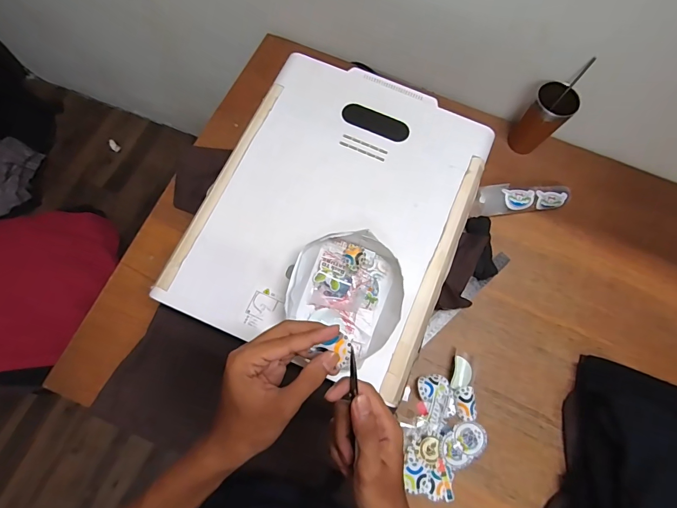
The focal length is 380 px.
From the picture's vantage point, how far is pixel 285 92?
2.196 feet

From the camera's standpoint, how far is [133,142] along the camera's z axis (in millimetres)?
1731

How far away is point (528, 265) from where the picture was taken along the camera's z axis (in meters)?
0.780

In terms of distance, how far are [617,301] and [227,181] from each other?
79.7 centimetres

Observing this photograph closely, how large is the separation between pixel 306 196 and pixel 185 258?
0.212m

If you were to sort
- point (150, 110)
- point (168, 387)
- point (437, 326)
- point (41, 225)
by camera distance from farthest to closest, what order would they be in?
point (150, 110) > point (41, 225) > point (437, 326) > point (168, 387)

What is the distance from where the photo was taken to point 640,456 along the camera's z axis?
0.560 m

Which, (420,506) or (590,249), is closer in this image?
(420,506)

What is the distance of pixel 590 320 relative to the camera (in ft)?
2.449

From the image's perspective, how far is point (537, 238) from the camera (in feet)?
2.616

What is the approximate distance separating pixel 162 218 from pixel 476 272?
638 mm

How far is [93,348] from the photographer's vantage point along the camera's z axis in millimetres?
683

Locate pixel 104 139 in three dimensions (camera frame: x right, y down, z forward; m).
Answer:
(-1.064, -0.520, 1.714)

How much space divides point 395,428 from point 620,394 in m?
0.464

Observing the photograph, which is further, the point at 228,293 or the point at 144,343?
the point at 144,343

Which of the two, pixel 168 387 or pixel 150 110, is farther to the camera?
pixel 150 110

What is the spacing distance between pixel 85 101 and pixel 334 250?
1.859 m

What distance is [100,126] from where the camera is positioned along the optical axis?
1731 millimetres

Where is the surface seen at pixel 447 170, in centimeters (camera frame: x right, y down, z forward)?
(18.5, -14.1, 63.8)

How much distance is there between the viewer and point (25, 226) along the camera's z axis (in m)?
0.943

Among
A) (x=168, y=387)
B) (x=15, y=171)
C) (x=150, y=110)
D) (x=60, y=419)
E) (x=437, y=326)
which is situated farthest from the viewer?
(x=150, y=110)

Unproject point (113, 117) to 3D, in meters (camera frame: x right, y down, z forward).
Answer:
(-1.050, -0.639, 1.757)

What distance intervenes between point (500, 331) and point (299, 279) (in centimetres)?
43.2
